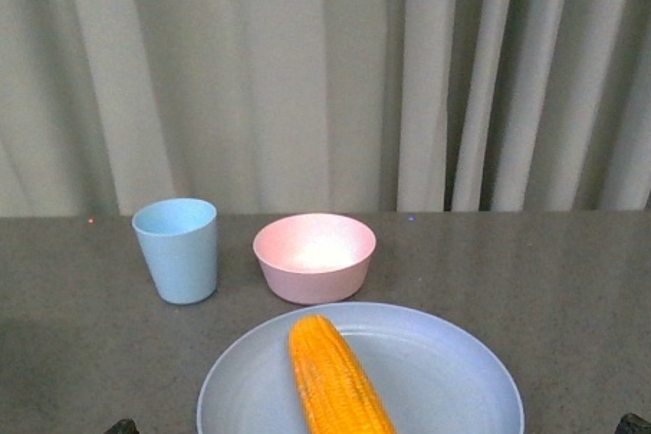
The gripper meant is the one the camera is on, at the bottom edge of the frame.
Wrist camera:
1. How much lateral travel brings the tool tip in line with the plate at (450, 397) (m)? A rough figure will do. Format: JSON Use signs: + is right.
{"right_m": 0.08}
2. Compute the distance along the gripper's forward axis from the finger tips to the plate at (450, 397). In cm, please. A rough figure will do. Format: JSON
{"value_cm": 27}
